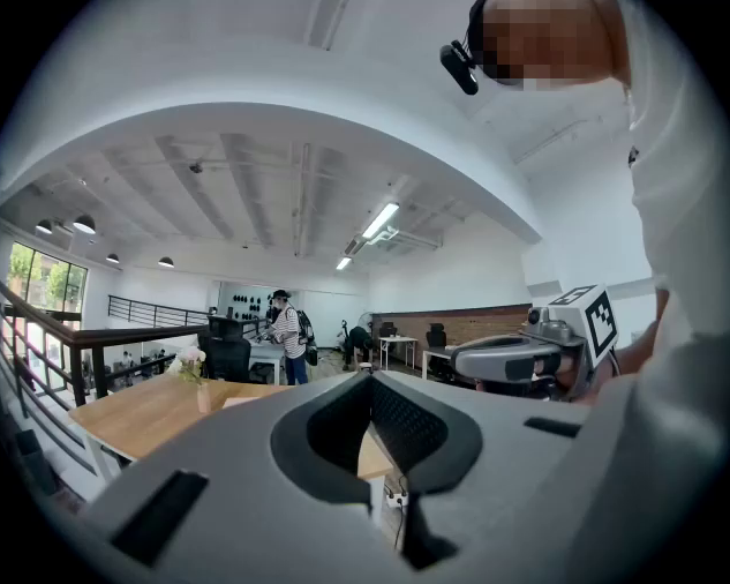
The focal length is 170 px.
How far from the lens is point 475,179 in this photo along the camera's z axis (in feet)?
3.211

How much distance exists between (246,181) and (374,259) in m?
4.008

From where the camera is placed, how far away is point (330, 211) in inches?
143.85

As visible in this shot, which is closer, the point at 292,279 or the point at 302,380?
the point at 302,380

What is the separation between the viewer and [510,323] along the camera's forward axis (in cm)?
213.5

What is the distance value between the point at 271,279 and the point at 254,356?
486.0cm

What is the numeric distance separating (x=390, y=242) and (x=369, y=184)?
5.958 ft

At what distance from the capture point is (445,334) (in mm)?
3150

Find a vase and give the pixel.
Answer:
(204, 399)

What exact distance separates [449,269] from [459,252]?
410mm

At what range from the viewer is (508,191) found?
119.4 cm

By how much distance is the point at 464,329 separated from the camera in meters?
2.938

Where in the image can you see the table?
(133, 412)

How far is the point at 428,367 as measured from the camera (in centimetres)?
307.7

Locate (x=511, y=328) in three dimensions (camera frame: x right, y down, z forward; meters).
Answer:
(2.171, 0.553, 2.113)

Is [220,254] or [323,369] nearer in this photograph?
[323,369]

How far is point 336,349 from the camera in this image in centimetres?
611.9

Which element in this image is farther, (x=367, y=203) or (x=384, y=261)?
(x=384, y=261)

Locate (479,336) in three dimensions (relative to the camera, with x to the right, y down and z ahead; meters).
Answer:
(1.947, 0.769, 2.623)
